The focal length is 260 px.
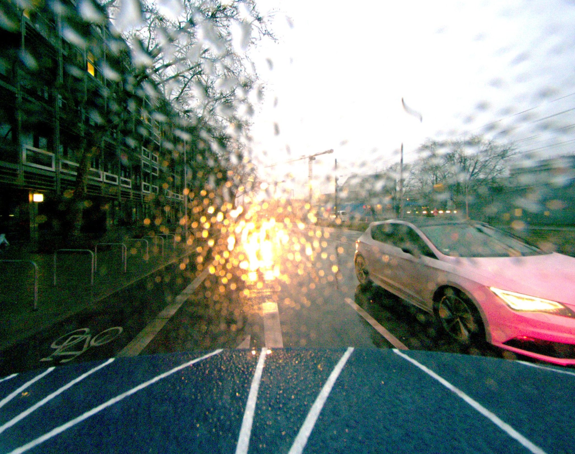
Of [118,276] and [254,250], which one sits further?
[254,250]

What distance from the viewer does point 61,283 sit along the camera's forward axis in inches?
245

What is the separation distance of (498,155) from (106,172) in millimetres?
78455

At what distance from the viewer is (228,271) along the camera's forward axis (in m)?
7.98

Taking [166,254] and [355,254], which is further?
[166,254]

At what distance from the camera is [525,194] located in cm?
4377

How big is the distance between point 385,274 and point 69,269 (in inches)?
370

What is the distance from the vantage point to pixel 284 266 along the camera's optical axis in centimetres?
872

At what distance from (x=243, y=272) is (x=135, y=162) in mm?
24082

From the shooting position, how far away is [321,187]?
43430 mm

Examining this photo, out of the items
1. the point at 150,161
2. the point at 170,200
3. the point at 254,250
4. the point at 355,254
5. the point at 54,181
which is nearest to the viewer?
the point at 355,254

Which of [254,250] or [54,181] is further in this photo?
[254,250]

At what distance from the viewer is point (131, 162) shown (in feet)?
80.1

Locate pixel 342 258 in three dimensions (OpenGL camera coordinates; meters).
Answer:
(2.01, -1.17, -9.81)

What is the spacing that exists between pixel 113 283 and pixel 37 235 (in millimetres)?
14318

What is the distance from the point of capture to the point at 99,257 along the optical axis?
10.2 meters

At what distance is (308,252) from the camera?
11.5 metres

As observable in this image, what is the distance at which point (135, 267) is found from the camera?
855cm

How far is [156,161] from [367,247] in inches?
1429

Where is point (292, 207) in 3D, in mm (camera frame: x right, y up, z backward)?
(969, 5486, -71895)

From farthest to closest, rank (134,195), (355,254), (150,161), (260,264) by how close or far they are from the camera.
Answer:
(150,161) > (134,195) > (260,264) > (355,254)

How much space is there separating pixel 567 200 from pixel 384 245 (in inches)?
1928

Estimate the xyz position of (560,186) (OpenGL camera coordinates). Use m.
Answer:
(37.53, 5.64, -38.82)
